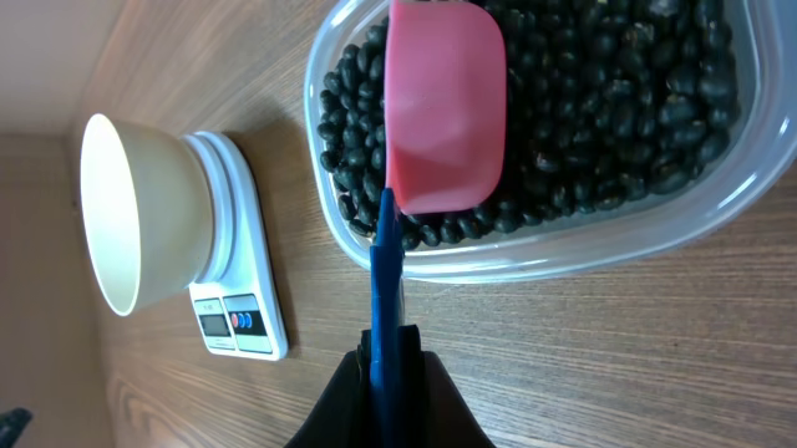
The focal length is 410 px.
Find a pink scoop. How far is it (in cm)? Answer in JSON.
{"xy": [446, 60], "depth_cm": 12.1}
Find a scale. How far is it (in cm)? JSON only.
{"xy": [233, 294], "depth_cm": 36.8}
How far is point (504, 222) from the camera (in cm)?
15.3
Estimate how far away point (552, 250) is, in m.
0.12
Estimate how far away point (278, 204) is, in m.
0.34
